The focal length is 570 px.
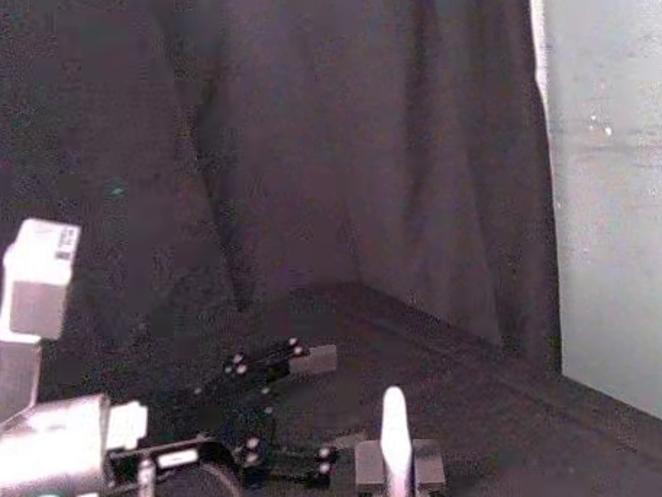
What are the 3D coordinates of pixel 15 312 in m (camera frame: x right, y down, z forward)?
(-0.141, 0.029, 0.261)

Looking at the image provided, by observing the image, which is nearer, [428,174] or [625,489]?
[625,489]

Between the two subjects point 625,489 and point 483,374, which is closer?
point 625,489

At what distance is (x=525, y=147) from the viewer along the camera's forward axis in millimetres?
818

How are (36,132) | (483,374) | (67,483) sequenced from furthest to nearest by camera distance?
(36,132) → (483,374) → (67,483)

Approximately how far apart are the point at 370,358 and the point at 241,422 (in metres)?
0.307

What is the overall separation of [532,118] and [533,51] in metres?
0.093

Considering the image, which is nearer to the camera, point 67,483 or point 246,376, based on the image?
point 67,483

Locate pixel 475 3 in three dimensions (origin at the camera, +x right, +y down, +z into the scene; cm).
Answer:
(20.1, -34.0, 77.8)

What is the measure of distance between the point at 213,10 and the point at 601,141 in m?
0.546

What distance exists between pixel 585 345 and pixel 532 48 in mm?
467

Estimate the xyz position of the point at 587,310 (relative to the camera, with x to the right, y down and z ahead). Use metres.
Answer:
(0.400, 0.097, 0.870)

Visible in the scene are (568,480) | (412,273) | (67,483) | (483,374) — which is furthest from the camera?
(412,273)

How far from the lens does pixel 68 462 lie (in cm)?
32.6

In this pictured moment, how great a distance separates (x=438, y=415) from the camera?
51.9 centimetres

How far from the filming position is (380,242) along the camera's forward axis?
88.7 centimetres

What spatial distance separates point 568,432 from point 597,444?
25mm

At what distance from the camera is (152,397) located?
37.3 centimetres

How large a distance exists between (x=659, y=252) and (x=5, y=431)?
751mm

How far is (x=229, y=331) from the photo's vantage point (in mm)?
785

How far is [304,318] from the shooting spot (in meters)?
0.781

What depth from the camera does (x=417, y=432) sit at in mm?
500

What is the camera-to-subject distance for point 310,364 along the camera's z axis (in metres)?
0.411
